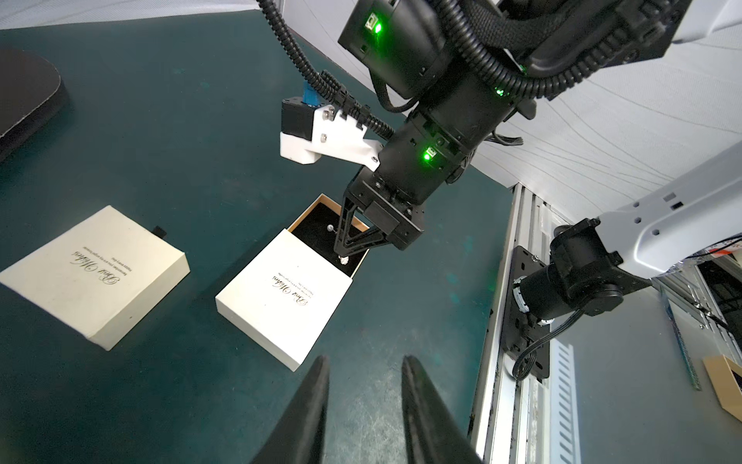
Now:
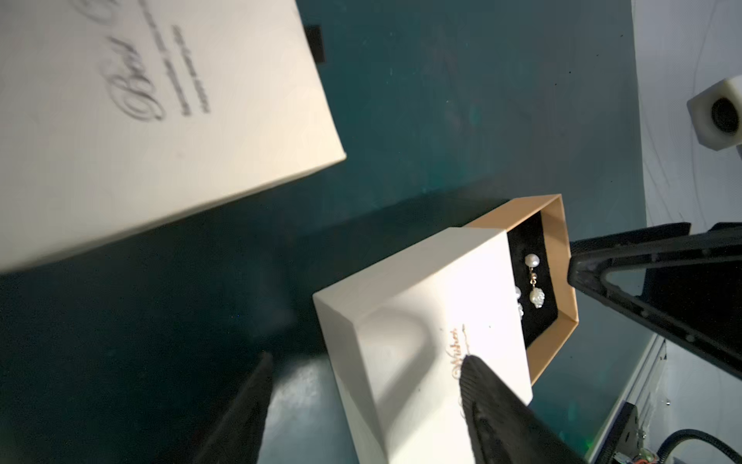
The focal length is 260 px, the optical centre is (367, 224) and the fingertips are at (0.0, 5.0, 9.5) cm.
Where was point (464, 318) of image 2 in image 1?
[278, 269]
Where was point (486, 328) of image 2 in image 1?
[296, 268]
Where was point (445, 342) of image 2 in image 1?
[271, 283]
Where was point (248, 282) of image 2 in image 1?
[184, 321]
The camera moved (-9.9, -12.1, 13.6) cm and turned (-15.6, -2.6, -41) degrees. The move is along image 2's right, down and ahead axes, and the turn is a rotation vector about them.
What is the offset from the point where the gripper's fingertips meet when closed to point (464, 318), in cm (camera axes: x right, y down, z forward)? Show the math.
Same point in image 1: (278, 269)
Lens distortion: small
With the camera's turn undone = (278, 269) rotated by (15.6, 2.6, 41) degrees = (305, 138)
Shift in y = 138 − 318 = -180 px
Pixels from centre = 138 − 224 = -86 px
Depth = (focal length × move down − pixels from centre × move ahead) / shift = (260 × (-12.1) − (-86) × 13.6) / (-180) = (-3146 − (-1169.6)) / (-180) = -1976.4 / (-180) = 11.0 cm
Right of the camera ≈ 4.1 cm
Down from the camera ≈ 3.7 cm
Offset = (right, down, depth) − fingertips = (4.1, 3.7, 11.0) − (0.0, 5.0, 9.5) = (4.1, -1.3, 1.5) cm
Is that point where the fingertips would close? no
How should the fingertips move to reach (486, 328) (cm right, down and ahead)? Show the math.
Same point in image 1: (296, 268)
Lens distortion: small
With the camera's turn undone = (296, 268) rotated by (15.6, 2.6, 41) degrees = (320, 149)
Shift in y = 149 − 328 = -179 px
Pixels from centre = 149 − 224 = -75 px
Depth = (focal length × move down − pixels from centre × move ahead) / shift = (260 × (-12.1) − (-75) × 13.6) / (-179) = (-3146 − (-1020)) / (-179) = -2126 / (-179) = 11.9 cm
Right of the camera ≈ 5.4 cm
Down from the camera ≈ 4.5 cm
Offset = (right, down, depth) − fingertips = (5.4, 4.5, 11.9) − (0.0, 5.0, 9.5) = (5.4, -0.5, 2.4) cm
Is that point where the fingertips would close? no
